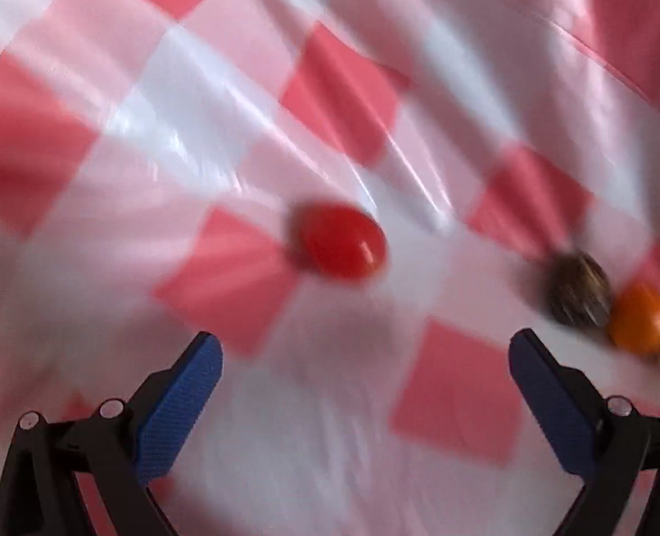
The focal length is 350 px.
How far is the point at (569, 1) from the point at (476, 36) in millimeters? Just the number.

46

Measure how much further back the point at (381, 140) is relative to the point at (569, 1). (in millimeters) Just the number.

73

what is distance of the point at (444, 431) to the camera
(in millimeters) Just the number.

121

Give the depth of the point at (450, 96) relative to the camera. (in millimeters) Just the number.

137

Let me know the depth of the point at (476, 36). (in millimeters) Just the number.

114

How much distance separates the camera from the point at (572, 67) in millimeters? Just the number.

101

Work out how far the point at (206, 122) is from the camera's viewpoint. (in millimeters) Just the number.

123

